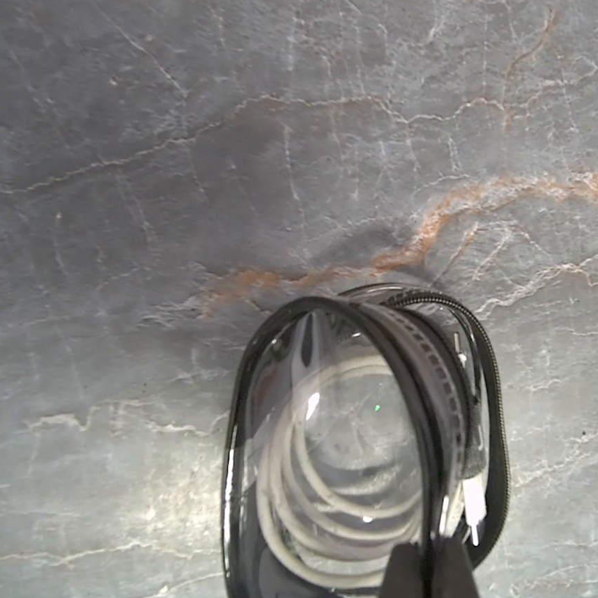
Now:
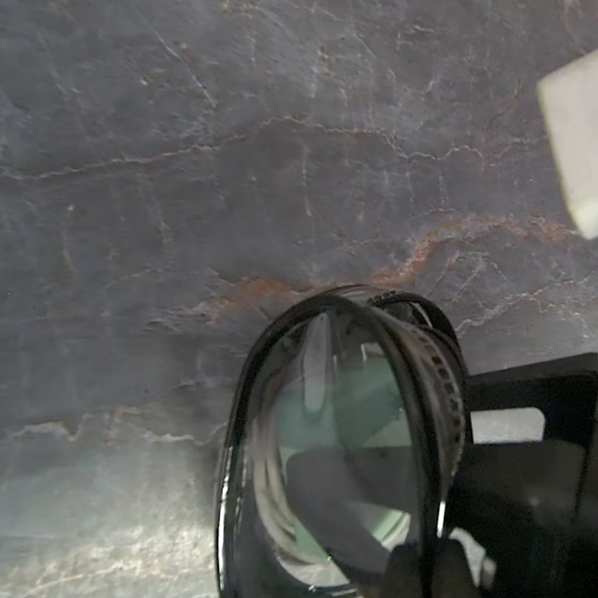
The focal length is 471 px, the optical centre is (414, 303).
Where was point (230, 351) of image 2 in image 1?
[224, 344]
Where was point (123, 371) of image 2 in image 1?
[122, 366]
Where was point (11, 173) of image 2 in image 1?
[3, 188]
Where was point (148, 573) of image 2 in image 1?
[164, 551]
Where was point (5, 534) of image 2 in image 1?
[35, 510]
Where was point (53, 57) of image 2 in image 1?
[27, 72]
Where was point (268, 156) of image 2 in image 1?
[247, 141]
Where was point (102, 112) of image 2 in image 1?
[77, 119]
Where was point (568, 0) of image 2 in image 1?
out of view
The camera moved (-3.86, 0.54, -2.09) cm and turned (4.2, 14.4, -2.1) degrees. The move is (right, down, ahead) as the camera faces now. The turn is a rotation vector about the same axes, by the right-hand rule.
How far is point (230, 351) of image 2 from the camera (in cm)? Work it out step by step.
Same point in image 1: (224, 344)
Lens distortion: small
Corrected for the turn = (224, 344) rotated by (-4.2, -14.4, 2.1) degrees = (62, 378)
Parallax in x = 62 - 230 = -168 px
Pixels from centre = 62 - 414 = -352 px
Depth = (focal length * move right - pixels from centre * move ahead) / parallax = (471 * (-3.86) - (-352) * (-2.09)) / (-168) = (-1818.06 - 735.68) / (-168) = -2553.74 / (-168) = 15.2 cm
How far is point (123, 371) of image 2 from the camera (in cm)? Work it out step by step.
Same point in image 1: (122, 366)
Lens distortion: small
Corrected for the turn = (122, 366) rotated by (-4.2, -14.4, 2.1) degrees = (-87, 405)
Parallax in x = -87 - 123 = -210 px
Pixels from centre = -87 - 414 = -501 px
Depth = (focal length * move right - pixels from centre * move ahead) / parallax = (471 * (-3.86) - (-501) * (-2.09)) / (-210) = (-1818.06 - 1047.09) / (-210) = -2865.15 / (-210) = 13.6 cm
